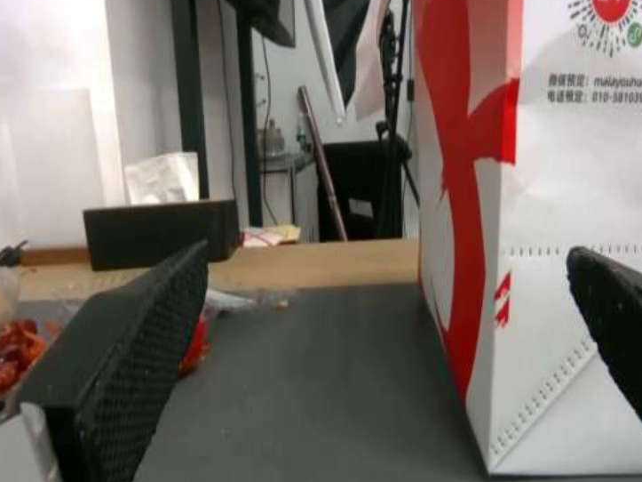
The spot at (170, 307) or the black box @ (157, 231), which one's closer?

the spot at (170, 307)

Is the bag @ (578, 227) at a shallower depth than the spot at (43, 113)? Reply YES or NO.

YES

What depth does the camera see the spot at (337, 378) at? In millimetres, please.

355mm

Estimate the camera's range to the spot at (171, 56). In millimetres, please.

1023mm

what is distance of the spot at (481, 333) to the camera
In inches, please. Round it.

9in

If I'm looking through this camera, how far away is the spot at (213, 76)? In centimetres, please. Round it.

109cm

